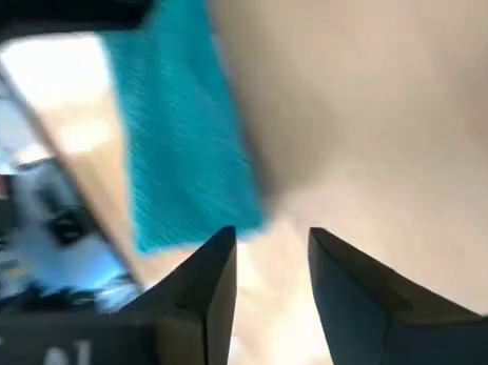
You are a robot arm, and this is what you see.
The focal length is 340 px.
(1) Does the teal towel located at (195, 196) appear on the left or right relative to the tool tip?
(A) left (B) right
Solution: (A) left
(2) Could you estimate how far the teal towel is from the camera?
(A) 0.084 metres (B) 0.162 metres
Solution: (B) 0.162 metres
